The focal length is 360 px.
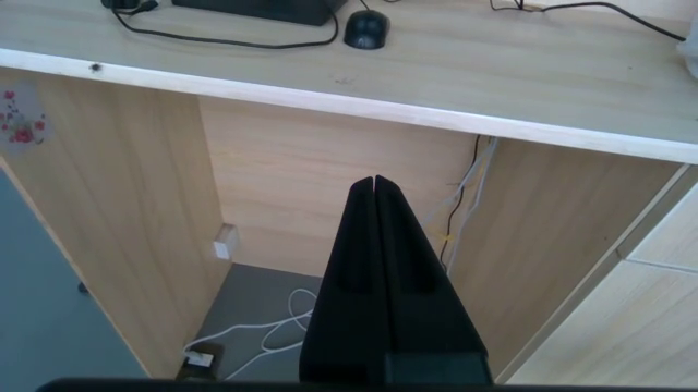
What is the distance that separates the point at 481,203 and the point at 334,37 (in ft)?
2.44

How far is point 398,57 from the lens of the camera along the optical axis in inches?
13.24

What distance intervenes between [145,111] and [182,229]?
35.0 centimetres

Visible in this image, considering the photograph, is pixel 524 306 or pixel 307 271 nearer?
pixel 524 306

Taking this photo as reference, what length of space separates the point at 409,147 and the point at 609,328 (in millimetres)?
578

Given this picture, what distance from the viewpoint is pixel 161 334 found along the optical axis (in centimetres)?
91.8

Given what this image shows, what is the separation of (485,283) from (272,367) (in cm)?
71.0

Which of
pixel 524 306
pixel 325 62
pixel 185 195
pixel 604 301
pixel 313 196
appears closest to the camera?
pixel 325 62

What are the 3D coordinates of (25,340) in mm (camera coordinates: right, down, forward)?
(-1052, 439, 1118)

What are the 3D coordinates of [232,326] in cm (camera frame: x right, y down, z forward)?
(-40.4, 41.6, 118.9)

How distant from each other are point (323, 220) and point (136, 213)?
560 millimetres

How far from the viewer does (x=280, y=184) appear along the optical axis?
106.7 cm

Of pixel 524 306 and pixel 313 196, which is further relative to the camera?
pixel 313 196

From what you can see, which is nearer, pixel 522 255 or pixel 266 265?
pixel 522 255

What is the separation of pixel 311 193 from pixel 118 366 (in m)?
0.81

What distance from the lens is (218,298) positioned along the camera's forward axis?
1.25m

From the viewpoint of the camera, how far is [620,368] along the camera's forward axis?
608 millimetres

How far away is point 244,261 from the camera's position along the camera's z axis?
4.419 ft

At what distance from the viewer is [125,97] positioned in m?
0.63

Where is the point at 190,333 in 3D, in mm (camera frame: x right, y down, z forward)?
(-512, 412, 1107)

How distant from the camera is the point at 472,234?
3.340 ft

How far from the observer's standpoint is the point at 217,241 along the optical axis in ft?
3.77

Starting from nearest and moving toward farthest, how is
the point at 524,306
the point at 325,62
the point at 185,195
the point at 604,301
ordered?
1. the point at 325,62
2. the point at 604,301
3. the point at 524,306
4. the point at 185,195
